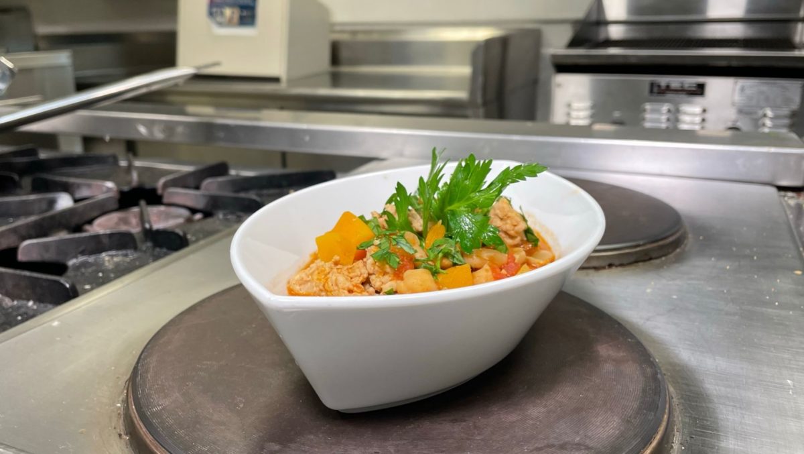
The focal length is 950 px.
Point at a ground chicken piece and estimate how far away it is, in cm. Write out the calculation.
Pixel: (329, 279)
Edges: (288, 282), (367, 276)
Size in pixels = sqrt((367 - 288)^2 + (282 - 276)^2) = 79 px
Physical size ≈ 4.2 cm
Distance from the camera = focal length * physical size / size in pixels = 950 * 4.2 / 79 = 50.5 cm
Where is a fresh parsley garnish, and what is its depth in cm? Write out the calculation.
Pixel: (449, 211)
Edges: (359, 248), (546, 167)
Size in pixels = sqrt((546 - 359)^2 + (248 - 167)^2) = 204 px
Physical size ≈ 11.4 cm
Distance from the camera = focal length * physical size / size in pixels = 950 * 11.4 / 204 = 53.1 cm
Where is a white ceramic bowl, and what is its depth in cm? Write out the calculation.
Pixel: (414, 322)
Edges: (262, 309), (591, 251)
Size in pixels = sqrt((591 - 262)^2 + (309 - 251)^2) = 334 px
Physical size ≈ 16.2 cm
Distance from the camera = focal length * physical size / size in pixels = 950 * 16.2 / 334 = 46.1 cm
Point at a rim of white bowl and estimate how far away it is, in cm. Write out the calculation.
Pixel: (409, 298)
Edges: (236, 272), (602, 237)
Size in pixels = sqrt((602 - 236)^2 + (272 - 237)^2) = 368 px
Physical size ≈ 16.8 cm
Distance from the camera = focal length * physical size / size in pixels = 950 * 16.8 / 368 = 43.4 cm
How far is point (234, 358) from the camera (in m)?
0.53
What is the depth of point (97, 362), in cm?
55.1
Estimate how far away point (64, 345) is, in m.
0.57
